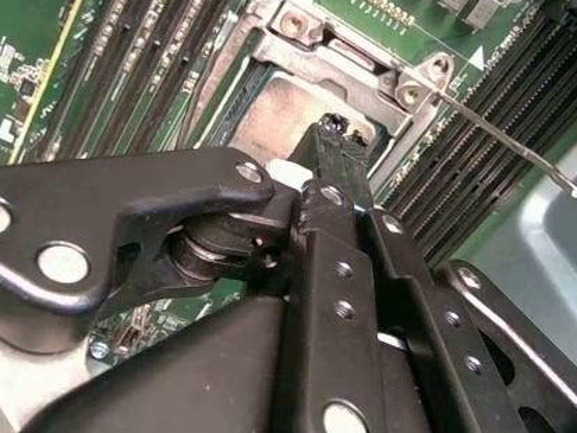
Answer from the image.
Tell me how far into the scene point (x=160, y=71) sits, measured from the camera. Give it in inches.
7 inches

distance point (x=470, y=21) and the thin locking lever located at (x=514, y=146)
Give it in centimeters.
5 centimeters

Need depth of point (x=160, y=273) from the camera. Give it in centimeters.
11 centimeters

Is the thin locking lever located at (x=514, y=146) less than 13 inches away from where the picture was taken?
yes

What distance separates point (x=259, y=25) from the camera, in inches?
7 inches

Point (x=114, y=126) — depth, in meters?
0.19 meters

